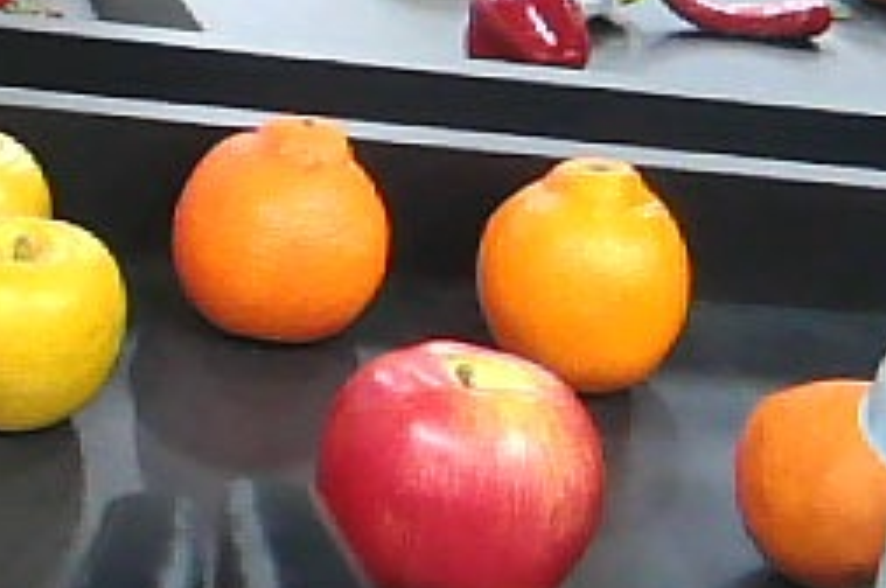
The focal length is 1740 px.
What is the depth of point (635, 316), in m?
0.771
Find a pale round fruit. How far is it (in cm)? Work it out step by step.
Position in the image: (15, 313)
Edge pixels: (14, 218), (14, 428)
Size in pixels = 428 − 218 = 210 px
Real size ≈ 8.5 cm
Depth = focal length × real size / size in pixels = 1740 × 8.5 / 210 = 70.4 cm
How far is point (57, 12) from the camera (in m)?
1.199
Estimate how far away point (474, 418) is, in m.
0.599
